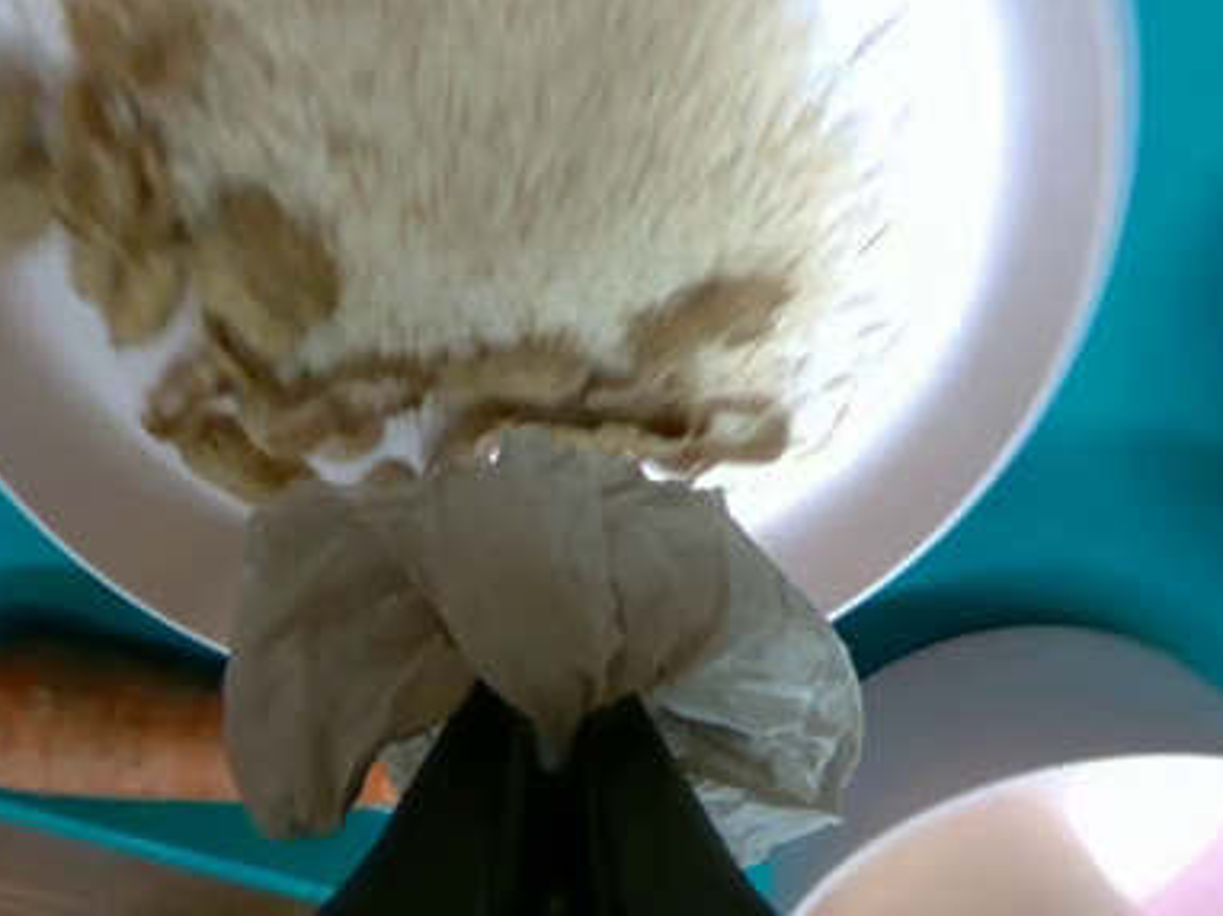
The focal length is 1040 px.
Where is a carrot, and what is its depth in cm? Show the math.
Location: (49, 719)
Endpoints: (72, 796), (82, 649)
Span in pixels = sqrt((82 - 72)^2 + (796 - 649)^2) = 147 px
Real span ≈ 2.7 cm
Depth = focal length * real span / span in pixels = 1040 * 2.7 / 147 = 19.1 cm
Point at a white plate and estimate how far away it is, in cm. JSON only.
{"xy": [1016, 24], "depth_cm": 14.9}
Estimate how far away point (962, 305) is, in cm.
17.0
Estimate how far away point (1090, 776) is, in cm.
16.4
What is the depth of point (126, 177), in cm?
15.5
